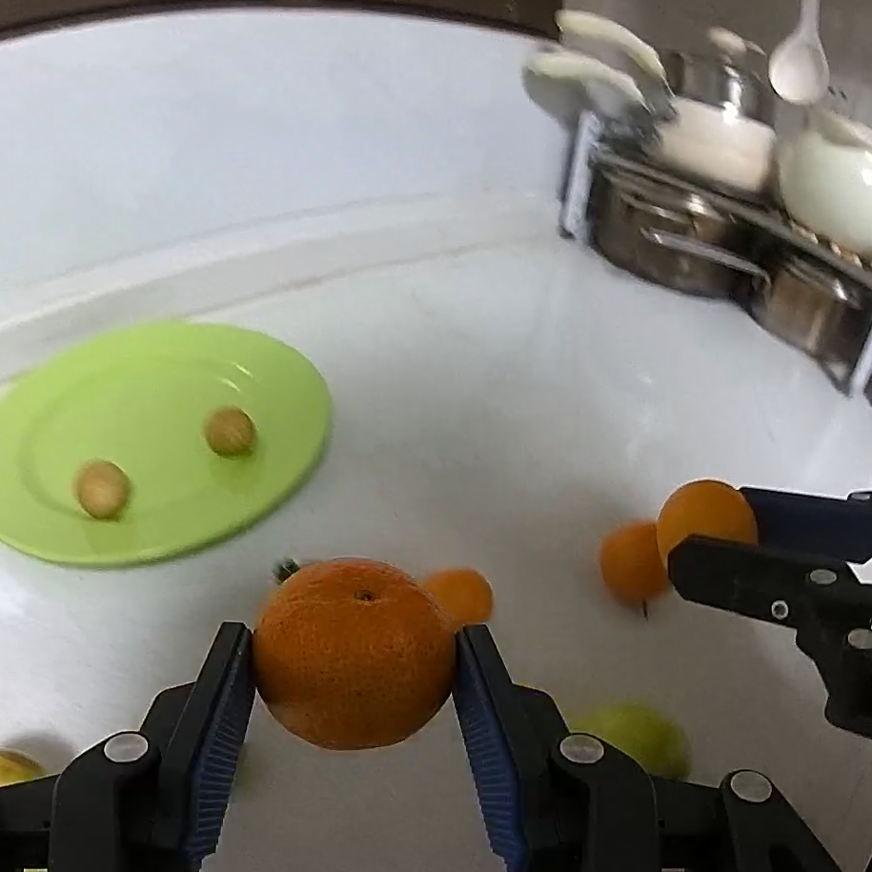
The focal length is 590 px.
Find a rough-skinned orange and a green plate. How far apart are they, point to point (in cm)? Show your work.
Rough-skinned orange: at (354, 652), depth ≈ 10.2 cm
Green plate: at (151, 442), depth ≈ 32.7 cm
Gap in the image plane ≈ 12.9 cm
Depth gap = 32.7 − 10.2 = 22.5 cm
Distance = √(gap in the image plane² + depth gap²) = √(12.9² + 22.5²) = 25.9 cm
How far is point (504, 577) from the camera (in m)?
0.270
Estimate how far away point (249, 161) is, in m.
0.411
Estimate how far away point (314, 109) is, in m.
0.409
